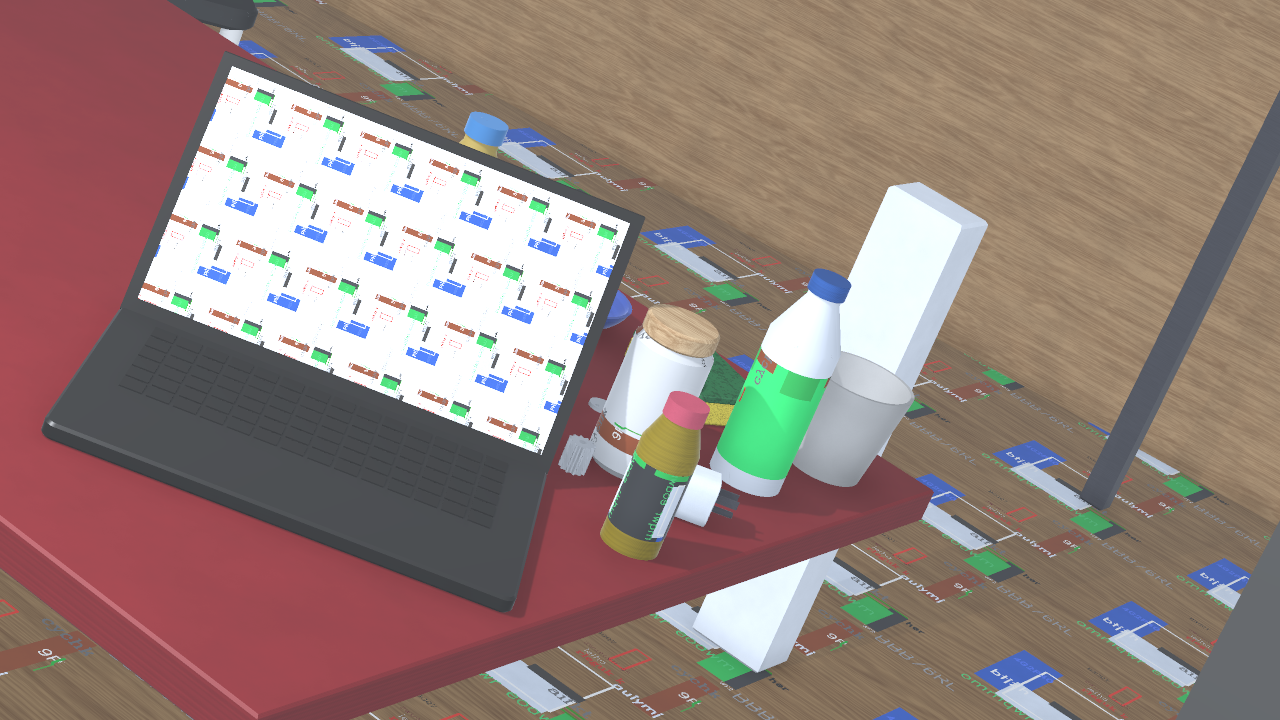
Q1. Could you tell me how far apart the spot at pixel column 239, row 203 and the laptop at column 354, row 333 really are (cm)? No need to be exact. Answer in JSON.
A1. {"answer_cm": 12}

Q2. which one closer to camera, the spot at pixel column 644, row 426 or the spot at pixel column 371, row 99? Answer in JSON.
A2. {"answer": "spot at pixel column 644, row 426"}

Q3. How far is the bottle at column 783, row 389 from the spot at pixel column 517, row 154 (cm)? No need to be exact. Answer in JSON.
A3. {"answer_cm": 303}

